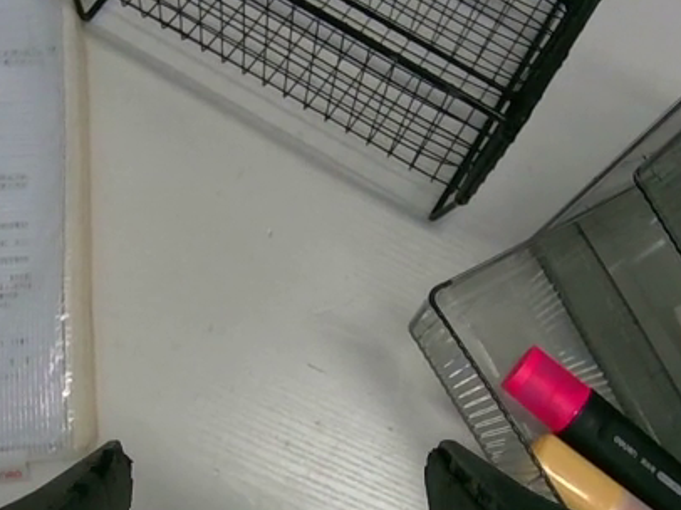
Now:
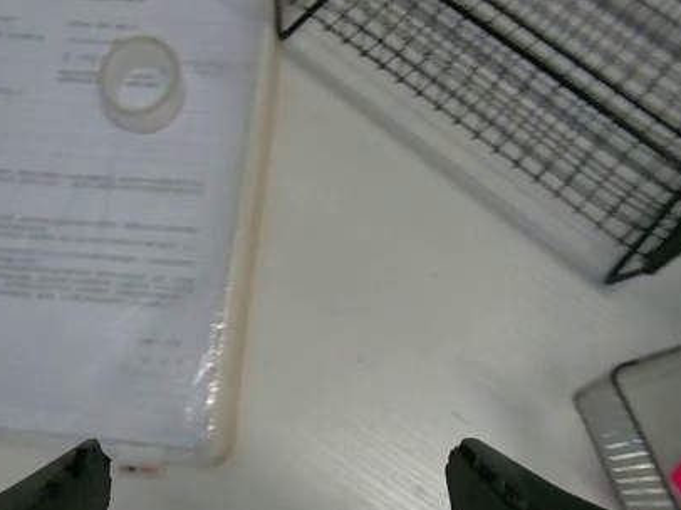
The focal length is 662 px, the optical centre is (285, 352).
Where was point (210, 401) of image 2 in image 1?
[66, 394]
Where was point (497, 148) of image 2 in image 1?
[306, 103]
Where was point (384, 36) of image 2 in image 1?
[183, 6]
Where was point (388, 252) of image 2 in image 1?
[223, 219]
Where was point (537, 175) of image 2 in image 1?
[348, 125]
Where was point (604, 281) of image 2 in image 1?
[429, 217]
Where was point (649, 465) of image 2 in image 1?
[476, 375]
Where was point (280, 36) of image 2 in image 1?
[83, 17]
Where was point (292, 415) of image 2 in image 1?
[152, 393]
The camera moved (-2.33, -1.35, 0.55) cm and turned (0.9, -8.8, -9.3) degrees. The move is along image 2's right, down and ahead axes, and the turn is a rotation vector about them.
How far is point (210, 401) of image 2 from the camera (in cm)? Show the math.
Same point in image 1: (66, 394)
Lens distortion: small
Corrected for the turn = (66, 394) rotated by (-0.9, 8.8, 9.3) degrees = (169, 376)
Disparity in x = 169 - 210 = -41 px
Pixels from centre = 169 - 285 = -116 px
Depth = (focal length × move right - pixels from centre × move ahead) / disparity = (662 × (-2.33) - (-116) × 0.55) / (-41) = (-1542.46 - (-63.8)) / (-41) = -1478.66 / (-41) = 36.1 cm
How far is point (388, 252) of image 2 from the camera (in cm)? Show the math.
Same point in image 1: (223, 219)
Lens distortion: small
Corrected for the turn = (223, 219) rotated by (-0.9, 8.8, 9.3) degrees = (346, 230)
Disparity in x = 346 - 388 = -42 px
Pixels from centre = 346 - 285 = 61 px
Depth = (focal length × move right - pixels from centre × move ahead) / disparity = (662 × (-2.33) - 61 × 0.55) / (-42) = (-1542.46 - 33.55) / (-42) = -1576.01 / (-42) = 37.5 cm
